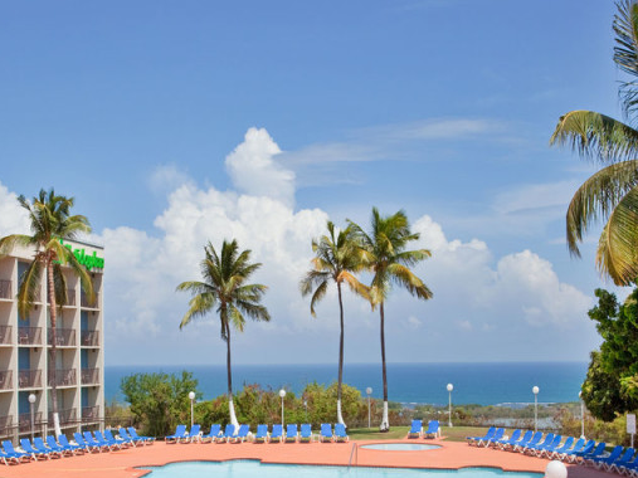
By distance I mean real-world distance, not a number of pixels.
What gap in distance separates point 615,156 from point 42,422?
27.5 m

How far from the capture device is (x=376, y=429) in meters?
35.1

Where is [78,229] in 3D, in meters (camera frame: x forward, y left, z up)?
(29.93, 9.00, 0.35)

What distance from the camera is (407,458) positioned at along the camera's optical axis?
2584cm

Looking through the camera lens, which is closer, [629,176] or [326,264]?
[629,176]

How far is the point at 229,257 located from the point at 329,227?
4.43 metres

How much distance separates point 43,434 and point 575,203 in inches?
910

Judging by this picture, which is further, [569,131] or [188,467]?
[188,467]

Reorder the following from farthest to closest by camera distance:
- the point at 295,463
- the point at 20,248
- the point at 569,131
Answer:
the point at 20,248 → the point at 295,463 → the point at 569,131

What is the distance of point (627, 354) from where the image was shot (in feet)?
70.1

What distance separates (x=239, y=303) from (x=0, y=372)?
1015 centimetres

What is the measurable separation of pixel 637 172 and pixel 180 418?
2692 cm

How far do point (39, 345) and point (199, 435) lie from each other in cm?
841

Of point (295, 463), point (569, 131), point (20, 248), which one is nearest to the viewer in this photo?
point (569, 131)

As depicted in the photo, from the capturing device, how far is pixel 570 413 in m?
40.4

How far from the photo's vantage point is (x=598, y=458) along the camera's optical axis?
75.3 feet

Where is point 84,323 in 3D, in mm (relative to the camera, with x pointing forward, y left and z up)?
(38613, 11347, -4118)

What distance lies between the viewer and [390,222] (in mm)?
34004

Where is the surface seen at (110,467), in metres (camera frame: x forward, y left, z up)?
(24.85, 6.55, -7.16)

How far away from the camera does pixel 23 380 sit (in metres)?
33.3

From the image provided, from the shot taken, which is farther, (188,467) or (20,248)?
(20,248)

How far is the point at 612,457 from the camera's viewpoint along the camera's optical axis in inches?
884

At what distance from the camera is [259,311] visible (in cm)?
3484
